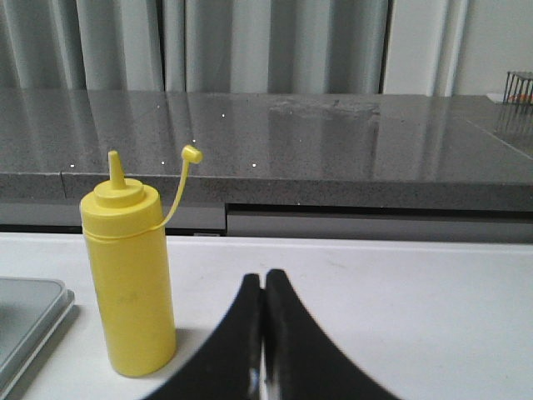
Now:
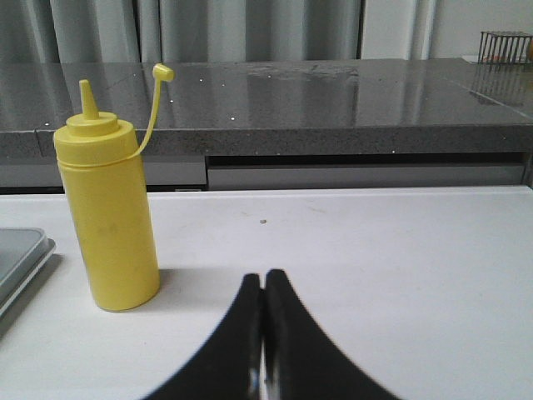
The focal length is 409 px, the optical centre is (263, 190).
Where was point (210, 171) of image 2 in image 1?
[229, 216]
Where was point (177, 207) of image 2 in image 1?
[196, 254]
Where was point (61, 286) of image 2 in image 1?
[78, 343]
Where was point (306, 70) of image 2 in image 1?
[328, 106]
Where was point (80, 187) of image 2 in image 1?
[103, 258]
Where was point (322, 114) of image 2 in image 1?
[344, 163]
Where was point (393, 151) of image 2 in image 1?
[416, 206]
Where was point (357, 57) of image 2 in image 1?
[379, 91]
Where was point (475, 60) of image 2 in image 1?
[501, 99]
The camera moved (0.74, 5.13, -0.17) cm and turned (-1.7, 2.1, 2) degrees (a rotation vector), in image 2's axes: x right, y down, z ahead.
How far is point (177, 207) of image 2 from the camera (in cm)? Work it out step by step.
Match in image 1: (196, 254)
Lens distortion: small
Without the rotation = (196, 254) rotated by (1.7, -2.1, -2) degrees = (183, 245)
Disparity in y = 245 - 207 = 38 px
Pixels from centre = 245 - 190 = 55 px
Depth = (focal length × move down - pixels from centre × move ahead) / disparity = (409 × 5.13 - 55 × (-0.17)) / 38 = (2098.17 - (-9.35)) / 38 = 2107.52 / 38 = 55.5 cm
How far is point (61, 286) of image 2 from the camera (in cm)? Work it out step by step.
Match in image 1: (78, 343)
Lens distortion: small
Without the rotation = (78, 343) rotated by (1.7, -2.1, -2) degrees = (67, 338)
Disparity in y = 338 - 286 = 52 px
Pixels from centre = 338 - 190 = 148 px
Depth = (focal length × move down - pixels from centre × move ahead) / disparity = (409 × 5.13 - 148 × (-0.17)) / 52 = (2098.17 - (-25.16)) / 52 = 2123.33 / 52 = 40.8 cm
